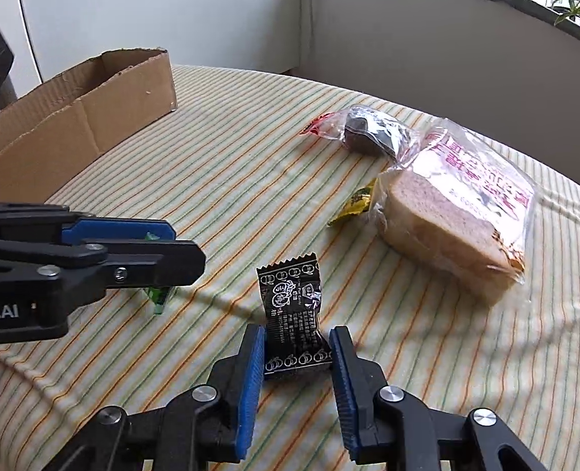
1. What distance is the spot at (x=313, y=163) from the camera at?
About 0.213 meters
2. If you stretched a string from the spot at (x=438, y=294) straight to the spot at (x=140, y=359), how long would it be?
About 0.145 meters
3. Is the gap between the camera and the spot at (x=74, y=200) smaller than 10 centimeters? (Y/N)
N
